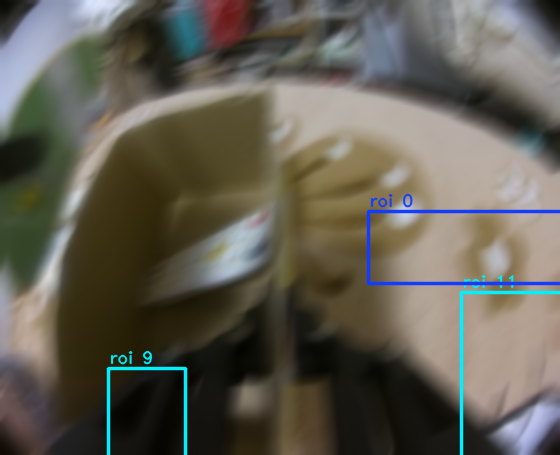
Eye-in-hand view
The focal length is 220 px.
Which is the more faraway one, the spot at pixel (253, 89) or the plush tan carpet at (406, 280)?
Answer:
spot at pixel (253, 89)
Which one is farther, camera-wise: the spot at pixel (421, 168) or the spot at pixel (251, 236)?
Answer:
spot at pixel (421, 168)
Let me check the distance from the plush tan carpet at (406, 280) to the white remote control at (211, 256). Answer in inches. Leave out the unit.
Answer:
6.1
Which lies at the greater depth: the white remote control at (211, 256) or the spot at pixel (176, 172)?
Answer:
spot at pixel (176, 172)
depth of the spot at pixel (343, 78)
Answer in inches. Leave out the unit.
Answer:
35.9
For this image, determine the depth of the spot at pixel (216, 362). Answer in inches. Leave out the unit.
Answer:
2.4
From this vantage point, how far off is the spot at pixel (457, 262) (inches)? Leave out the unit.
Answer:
6.2
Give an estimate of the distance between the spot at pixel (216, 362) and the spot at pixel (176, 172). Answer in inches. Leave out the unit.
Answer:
7.6
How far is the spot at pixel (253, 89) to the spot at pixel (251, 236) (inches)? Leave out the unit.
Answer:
13.9
